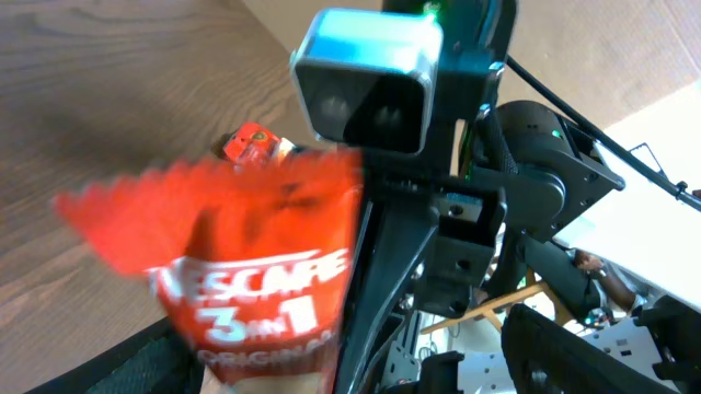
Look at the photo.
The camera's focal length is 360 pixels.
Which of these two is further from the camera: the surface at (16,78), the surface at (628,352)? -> the surface at (16,78)
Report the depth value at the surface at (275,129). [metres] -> 0.671 metres
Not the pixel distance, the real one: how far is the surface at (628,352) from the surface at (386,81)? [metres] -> 0.366 metres
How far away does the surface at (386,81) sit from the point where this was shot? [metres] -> 0.102 metres
